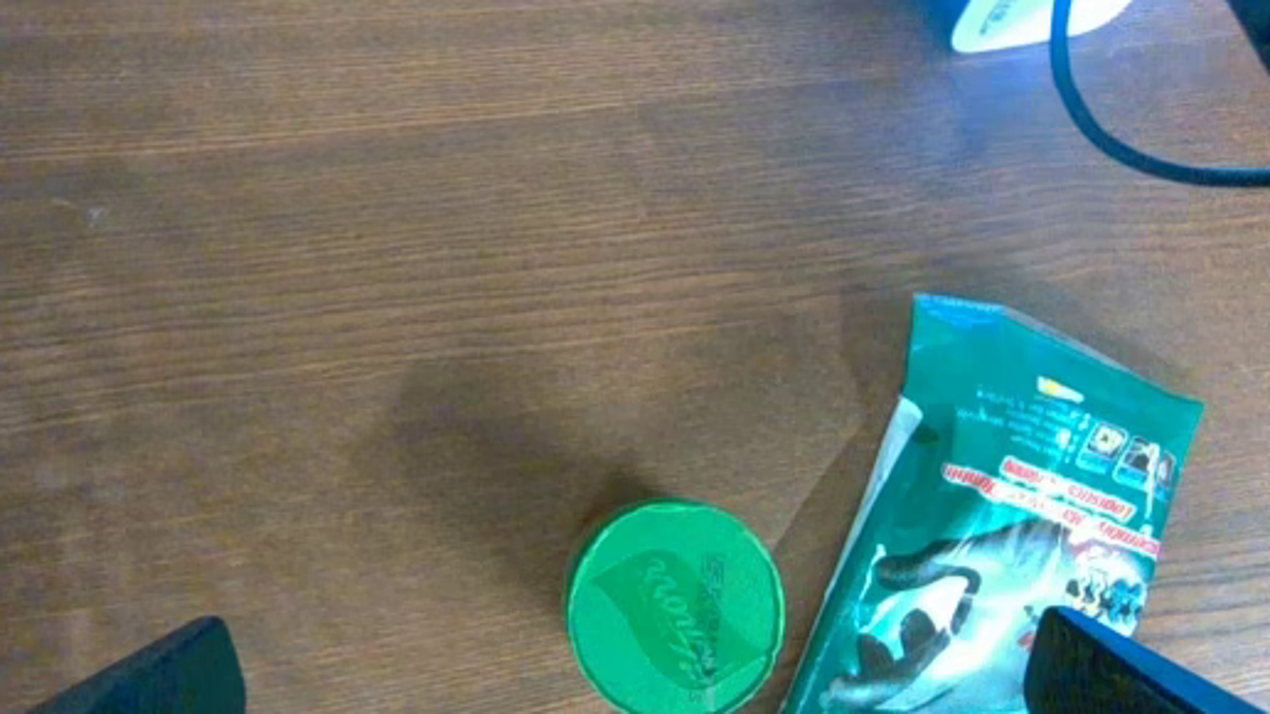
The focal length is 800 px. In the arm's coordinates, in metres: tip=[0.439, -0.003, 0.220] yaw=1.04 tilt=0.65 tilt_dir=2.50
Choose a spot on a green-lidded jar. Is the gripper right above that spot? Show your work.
Green-lidded jar: at (673, 579)
Spot straight below the gripper: (594, 581)
Error right in the picture ≈ 0.024 m
Error up in the picture ≈ 0.001 m
Picture right, in the arm's axes = (cos(yaw), sin(yaw)) = (cos(1.04), sin(1.04)) = (0.506, 0.862)
Picture up, in the arm's axes = (-sin(yaw), cos(yaw)) = (-0.862, 0.506)
Move = error right · picture right + error up · picture up = 0.024 · (0.506, 0.862) + 0.001 · (-0.862, 0.506) = (0.011, 0.021) m
Goal = tip + move = (0.439, -0.003) + (0.011, 0.021) = (0.450, 0.018) m
Distance to move = √(0.011² + 0.021²) = 0.024 m
Lined up (within 0.02 m)? 0.024 ≥ 0.02, so no
